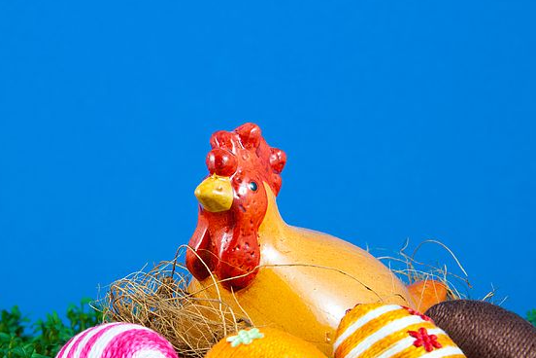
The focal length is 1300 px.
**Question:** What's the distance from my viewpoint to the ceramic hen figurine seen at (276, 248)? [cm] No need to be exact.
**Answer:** 54 cm

